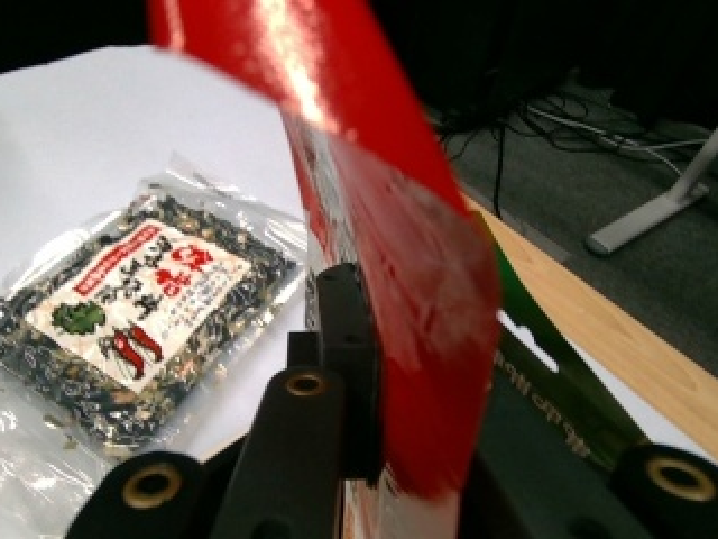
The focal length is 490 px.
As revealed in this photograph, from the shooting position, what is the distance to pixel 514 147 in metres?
1.720

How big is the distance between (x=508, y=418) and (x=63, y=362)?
29.8cm

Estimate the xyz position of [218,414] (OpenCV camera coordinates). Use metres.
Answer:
(-0.085, 0.088, 0.288)

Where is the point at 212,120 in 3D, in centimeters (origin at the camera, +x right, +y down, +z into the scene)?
(-15.4, -15.6, 49.6)

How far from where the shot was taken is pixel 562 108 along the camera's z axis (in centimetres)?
191.3

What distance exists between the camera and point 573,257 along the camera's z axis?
139.6cm

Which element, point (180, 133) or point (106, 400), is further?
point (180, 133)

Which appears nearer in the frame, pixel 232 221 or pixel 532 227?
pixel 232 221

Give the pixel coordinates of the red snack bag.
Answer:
[375, 212]

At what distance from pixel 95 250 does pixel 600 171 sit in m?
1.678

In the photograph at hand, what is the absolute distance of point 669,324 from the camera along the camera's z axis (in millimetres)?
1269

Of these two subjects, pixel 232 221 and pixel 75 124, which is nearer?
pixel 232 221

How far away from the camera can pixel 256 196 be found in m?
0.424

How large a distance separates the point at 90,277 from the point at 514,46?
5.029ft

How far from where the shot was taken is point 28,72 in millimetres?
527

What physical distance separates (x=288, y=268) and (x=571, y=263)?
1.198 m

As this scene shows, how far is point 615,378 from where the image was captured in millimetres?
343

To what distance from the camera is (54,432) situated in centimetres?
26.2
